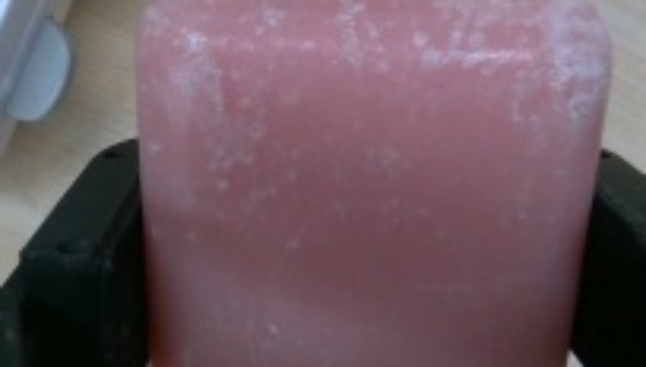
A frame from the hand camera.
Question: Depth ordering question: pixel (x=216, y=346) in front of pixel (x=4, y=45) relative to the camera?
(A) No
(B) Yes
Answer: (B)

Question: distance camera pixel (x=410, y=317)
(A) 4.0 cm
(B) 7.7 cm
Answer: (B)

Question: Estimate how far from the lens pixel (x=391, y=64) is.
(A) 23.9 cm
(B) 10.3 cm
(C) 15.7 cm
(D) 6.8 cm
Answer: (D)

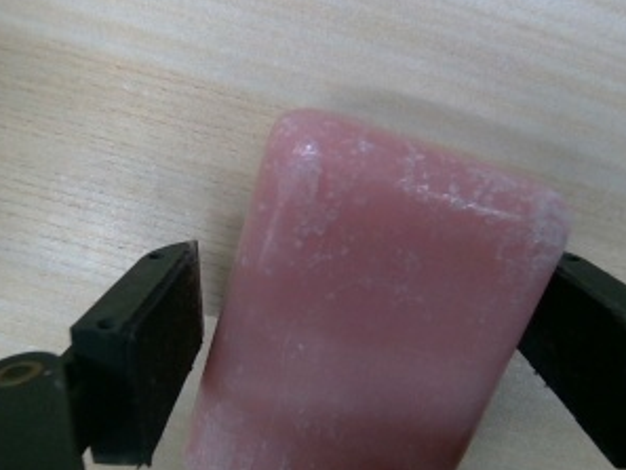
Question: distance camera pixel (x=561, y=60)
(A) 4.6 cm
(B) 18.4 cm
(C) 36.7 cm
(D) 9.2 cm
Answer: (D)

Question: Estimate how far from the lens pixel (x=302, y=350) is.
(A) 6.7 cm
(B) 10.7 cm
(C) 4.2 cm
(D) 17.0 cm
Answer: (A)

